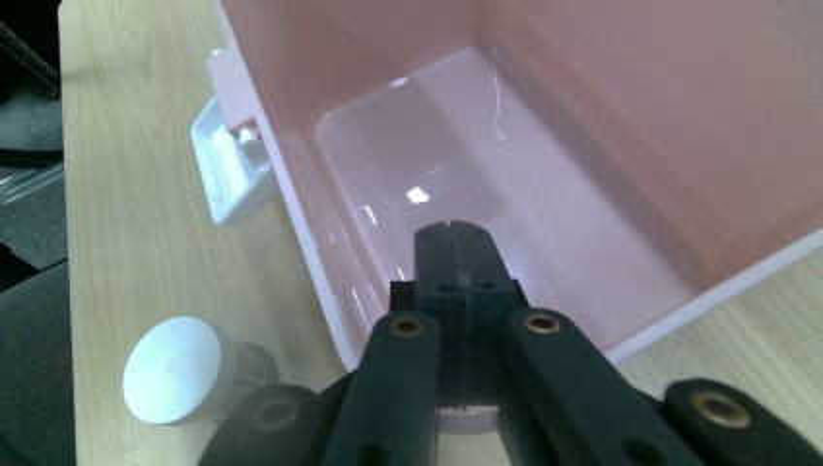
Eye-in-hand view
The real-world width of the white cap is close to 4.2 centimetres.
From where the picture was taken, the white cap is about 16.1 centimetres away.
